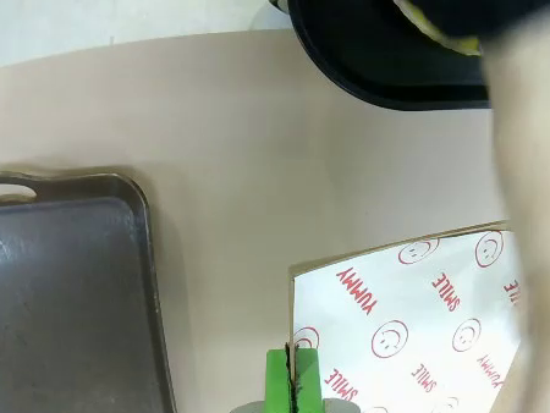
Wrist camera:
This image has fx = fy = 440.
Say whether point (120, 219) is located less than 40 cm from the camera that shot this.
Yes
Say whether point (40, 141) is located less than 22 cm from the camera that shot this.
No
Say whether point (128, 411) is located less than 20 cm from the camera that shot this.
No
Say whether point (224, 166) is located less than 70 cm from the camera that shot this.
Yes
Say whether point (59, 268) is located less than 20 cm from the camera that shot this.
No
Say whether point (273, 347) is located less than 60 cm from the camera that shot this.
Yes
